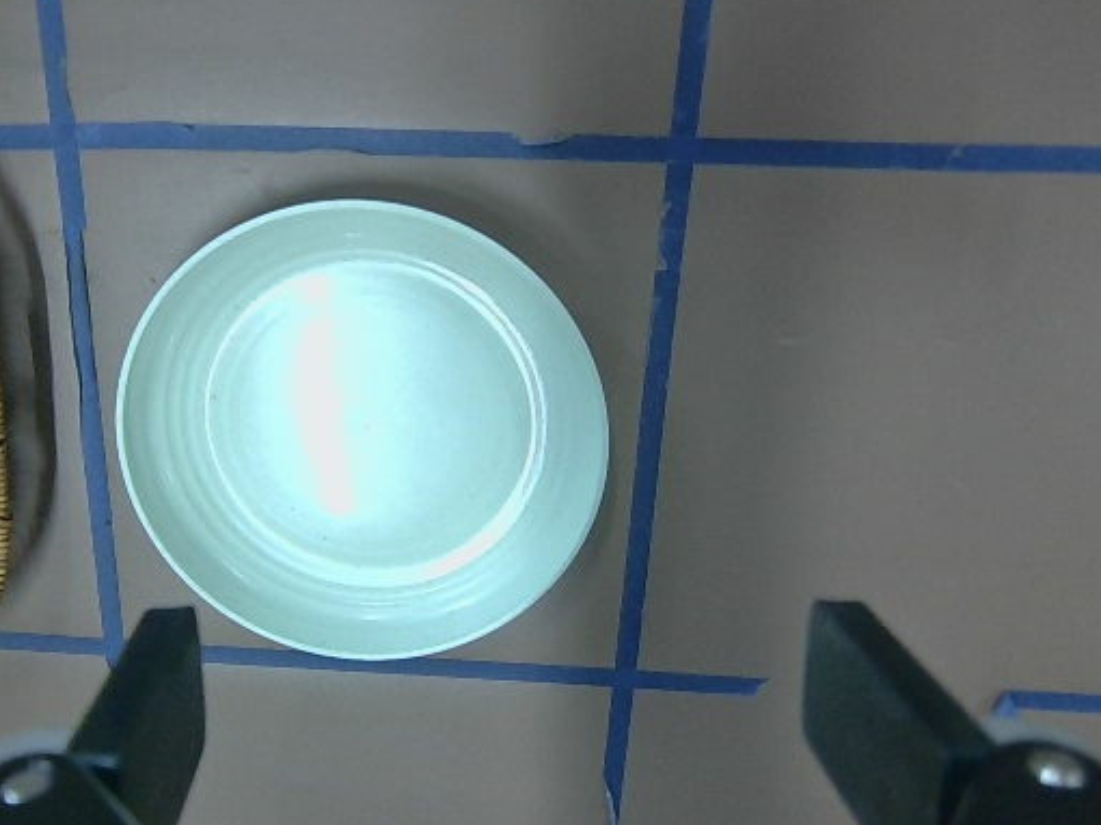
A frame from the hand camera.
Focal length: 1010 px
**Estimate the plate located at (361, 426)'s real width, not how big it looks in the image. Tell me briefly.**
195 mm, roughly.

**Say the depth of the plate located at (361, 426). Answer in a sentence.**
The camera is 418 mm from the plate located at (361, 426).

